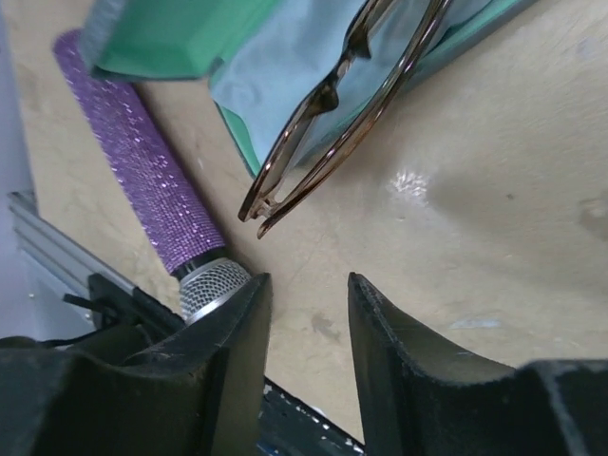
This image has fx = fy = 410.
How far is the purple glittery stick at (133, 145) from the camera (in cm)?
26.9
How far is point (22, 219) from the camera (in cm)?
50.9
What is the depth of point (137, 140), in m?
0.265
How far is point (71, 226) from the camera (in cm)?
43.5
